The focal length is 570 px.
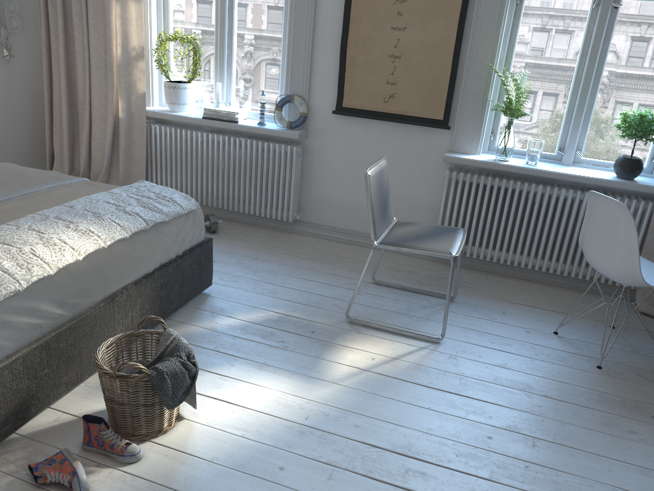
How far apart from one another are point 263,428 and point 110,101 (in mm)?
2871

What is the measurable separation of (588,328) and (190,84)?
10.1ft

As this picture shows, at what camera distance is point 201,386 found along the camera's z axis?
234cm

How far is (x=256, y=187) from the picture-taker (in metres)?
4.09

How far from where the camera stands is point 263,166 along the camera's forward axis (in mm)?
4030

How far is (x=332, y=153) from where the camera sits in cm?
393

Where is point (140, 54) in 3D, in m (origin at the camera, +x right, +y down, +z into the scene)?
(-1.29, -1.39, 3.92)

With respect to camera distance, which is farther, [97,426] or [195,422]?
[195,422]

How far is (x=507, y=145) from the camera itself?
3.43m

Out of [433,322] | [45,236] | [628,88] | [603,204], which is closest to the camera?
[45,236]

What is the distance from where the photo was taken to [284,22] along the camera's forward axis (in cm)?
384

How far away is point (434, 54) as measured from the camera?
3.47 meters

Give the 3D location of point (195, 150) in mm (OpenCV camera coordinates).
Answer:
(-957, -764, 4110)

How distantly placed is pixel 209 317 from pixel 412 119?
1821mm

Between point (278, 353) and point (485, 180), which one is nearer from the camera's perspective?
point (278, 353)

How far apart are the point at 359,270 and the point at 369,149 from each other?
84cm

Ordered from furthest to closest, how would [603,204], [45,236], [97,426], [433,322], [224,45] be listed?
[224,45]
[433,322]
[603,204]
[45,236]
[97,426]

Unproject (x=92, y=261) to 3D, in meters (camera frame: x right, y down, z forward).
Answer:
(-0.90, 0.02, 2.18)

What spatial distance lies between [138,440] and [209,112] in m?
2.56

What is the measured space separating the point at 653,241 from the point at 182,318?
2.67 meters

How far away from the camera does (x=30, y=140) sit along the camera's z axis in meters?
4.51

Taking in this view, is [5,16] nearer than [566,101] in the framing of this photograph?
No

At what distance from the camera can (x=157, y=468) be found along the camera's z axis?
1900 millimetres
